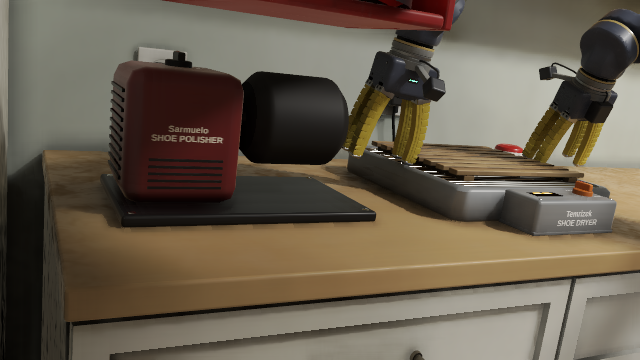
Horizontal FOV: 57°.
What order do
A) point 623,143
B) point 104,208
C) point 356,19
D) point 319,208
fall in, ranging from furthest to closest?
point 623,143 > point 319,208 > point 104,208 > point 356,19

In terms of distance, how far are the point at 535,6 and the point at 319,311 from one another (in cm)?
105.7

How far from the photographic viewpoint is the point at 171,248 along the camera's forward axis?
22.92 inches

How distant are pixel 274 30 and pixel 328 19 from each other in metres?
0.854

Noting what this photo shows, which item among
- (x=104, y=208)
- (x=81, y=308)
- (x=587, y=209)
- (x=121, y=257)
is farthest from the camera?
(x=587, y=209)

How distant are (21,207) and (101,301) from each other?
58.9 centimetres

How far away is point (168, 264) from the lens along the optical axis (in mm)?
540

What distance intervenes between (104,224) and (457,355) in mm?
435

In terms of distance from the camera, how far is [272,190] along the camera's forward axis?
813mm

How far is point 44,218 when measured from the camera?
0.961 m

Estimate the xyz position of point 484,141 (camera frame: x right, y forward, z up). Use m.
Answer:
(0.388, 1.384, 0.091)

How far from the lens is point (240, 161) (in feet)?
3.486

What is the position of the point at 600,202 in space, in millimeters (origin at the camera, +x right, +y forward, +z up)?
(400, 836, -32)

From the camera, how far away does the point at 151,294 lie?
1.628 ft

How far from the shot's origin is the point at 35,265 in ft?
3.295

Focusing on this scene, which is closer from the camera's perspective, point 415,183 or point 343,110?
point 343,110

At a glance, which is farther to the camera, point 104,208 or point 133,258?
point 104,208

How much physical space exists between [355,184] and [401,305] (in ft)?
1.225

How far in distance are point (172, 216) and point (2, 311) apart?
12.43 inches

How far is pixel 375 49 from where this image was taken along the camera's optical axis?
119.6 cm

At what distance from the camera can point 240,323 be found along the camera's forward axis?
0.553m

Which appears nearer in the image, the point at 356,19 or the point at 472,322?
the point at 356,19

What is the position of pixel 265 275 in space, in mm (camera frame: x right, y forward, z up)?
(-51, 544, -89)
